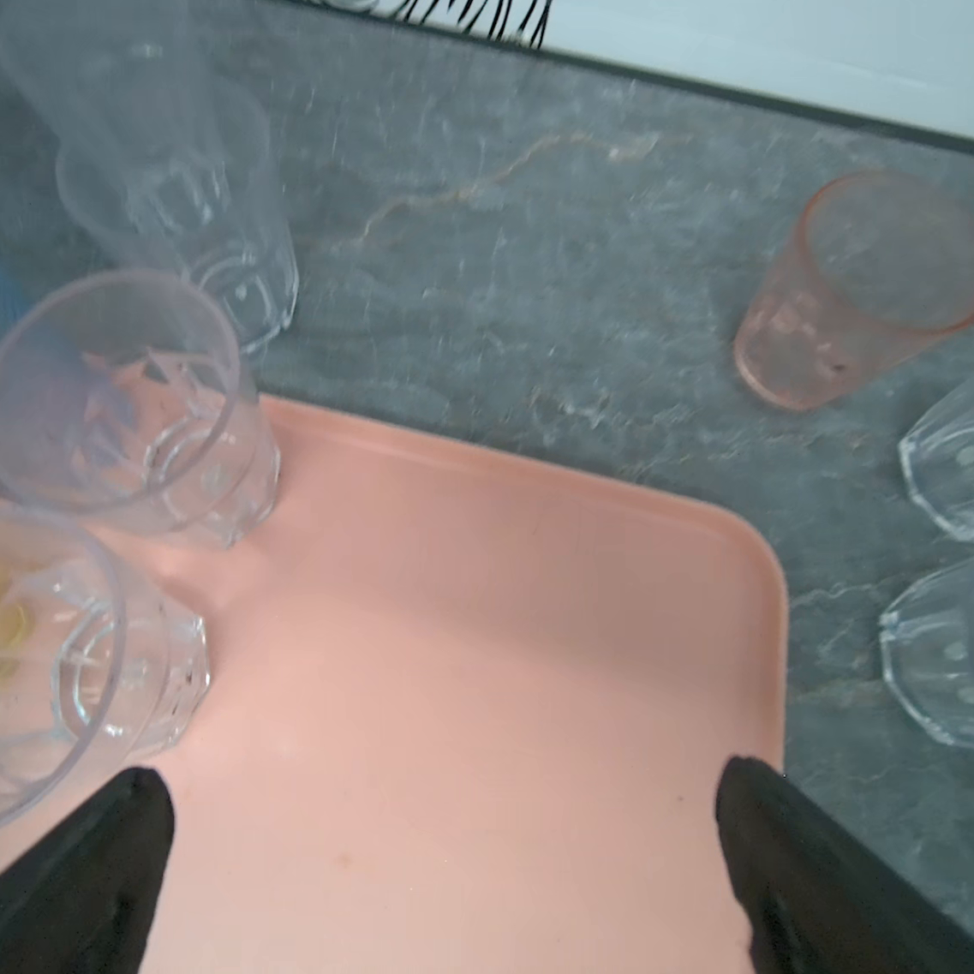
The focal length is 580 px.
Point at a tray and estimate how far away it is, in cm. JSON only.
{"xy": [498, 635], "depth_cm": 24.8}
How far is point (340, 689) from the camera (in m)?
0.242
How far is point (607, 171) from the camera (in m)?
0.342
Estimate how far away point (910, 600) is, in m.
0.255
